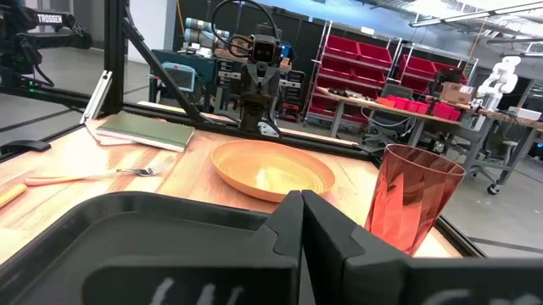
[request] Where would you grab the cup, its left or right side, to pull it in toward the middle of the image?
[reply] left
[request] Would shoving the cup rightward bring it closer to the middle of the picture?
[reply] no
